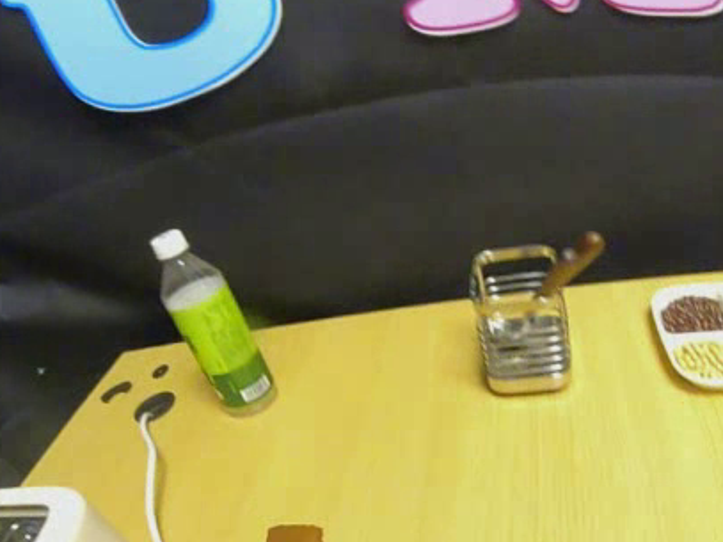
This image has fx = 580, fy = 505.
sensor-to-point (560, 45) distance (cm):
55.6
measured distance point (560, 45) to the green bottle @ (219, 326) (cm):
48.6
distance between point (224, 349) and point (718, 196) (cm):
58.8
